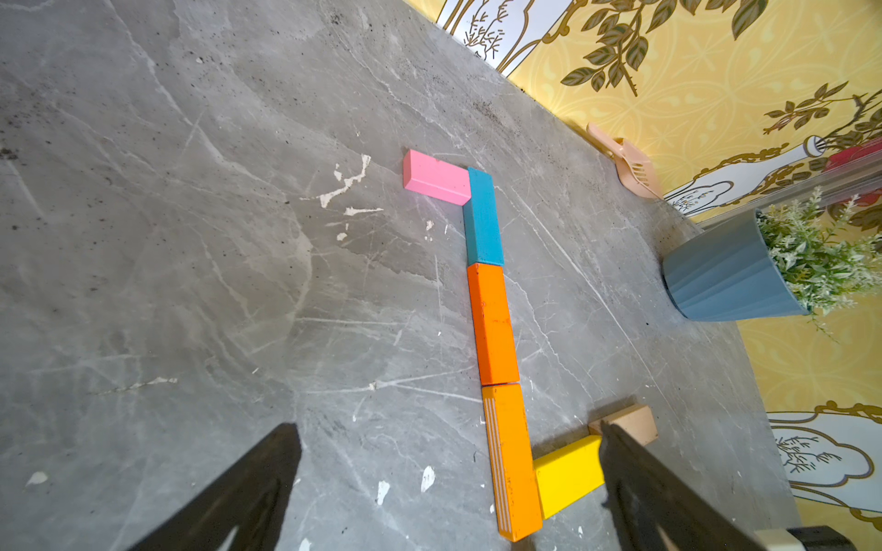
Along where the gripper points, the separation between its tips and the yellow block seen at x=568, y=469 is 3.2 in.
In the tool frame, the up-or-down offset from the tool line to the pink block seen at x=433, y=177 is 1.4 in up.
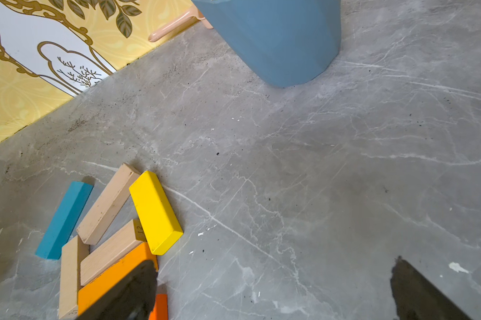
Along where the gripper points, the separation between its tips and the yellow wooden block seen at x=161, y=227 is 4.6 in.
